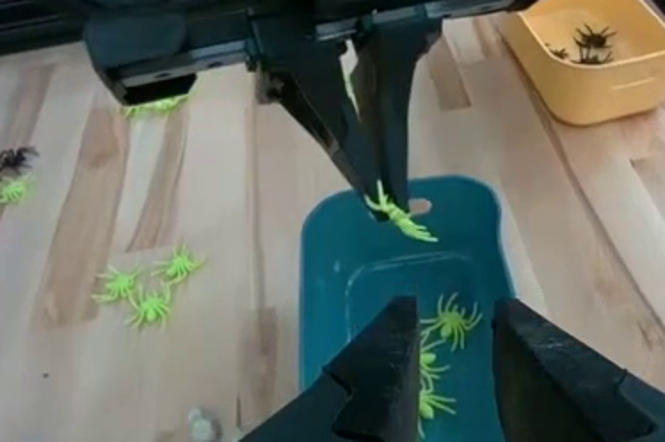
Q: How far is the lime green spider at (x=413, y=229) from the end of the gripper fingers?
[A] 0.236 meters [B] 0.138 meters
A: B
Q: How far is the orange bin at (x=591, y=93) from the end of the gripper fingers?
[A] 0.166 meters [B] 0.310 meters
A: B
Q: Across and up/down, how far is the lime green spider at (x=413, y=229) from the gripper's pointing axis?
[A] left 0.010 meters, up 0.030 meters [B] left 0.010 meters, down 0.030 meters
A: B
